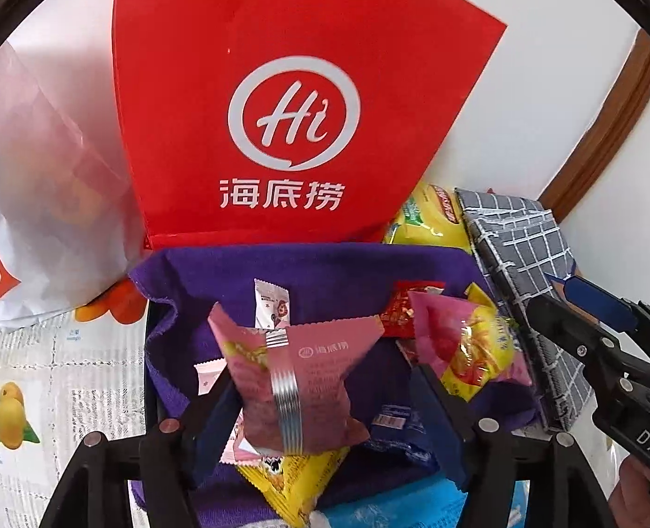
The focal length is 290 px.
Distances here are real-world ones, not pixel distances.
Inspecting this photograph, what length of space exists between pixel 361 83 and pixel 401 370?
22.6 centimetres

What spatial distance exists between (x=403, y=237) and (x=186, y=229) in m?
0.215

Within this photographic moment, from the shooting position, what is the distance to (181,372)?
176 mm

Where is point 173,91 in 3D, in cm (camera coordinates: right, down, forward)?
(-8.6, -10.1, 12.6)

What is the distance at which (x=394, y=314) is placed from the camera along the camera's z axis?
244 millimetres

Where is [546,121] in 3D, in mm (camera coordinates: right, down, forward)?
(361, -249, 323)

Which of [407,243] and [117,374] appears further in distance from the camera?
[407,243]

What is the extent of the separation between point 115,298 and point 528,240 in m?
0.538

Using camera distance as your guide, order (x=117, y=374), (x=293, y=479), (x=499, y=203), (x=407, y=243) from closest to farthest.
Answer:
1. (x=293, y=479)
2. (x=117, y=374)
3. (x=407, y=243)
4. (x=499, y=203)

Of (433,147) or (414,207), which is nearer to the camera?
(433,147)

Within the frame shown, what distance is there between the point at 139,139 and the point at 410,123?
0.180 metres

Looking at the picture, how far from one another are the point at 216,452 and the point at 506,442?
0.291 ft

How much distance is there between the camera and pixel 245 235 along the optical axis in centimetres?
23.6

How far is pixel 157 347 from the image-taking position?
163 mm

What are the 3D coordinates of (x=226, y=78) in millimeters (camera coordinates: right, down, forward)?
(-55, -106, 131)

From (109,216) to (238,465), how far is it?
0.710 ft

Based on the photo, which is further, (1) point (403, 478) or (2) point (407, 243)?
(2) point (407, 243)

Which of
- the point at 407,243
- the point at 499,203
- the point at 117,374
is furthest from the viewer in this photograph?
the point at 499,203

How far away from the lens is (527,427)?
21.9cm

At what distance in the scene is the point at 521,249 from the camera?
0.357 m

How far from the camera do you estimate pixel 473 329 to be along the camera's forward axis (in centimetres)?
18.2

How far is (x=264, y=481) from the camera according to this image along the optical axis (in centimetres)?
13.4

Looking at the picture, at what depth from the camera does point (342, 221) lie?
0.248m
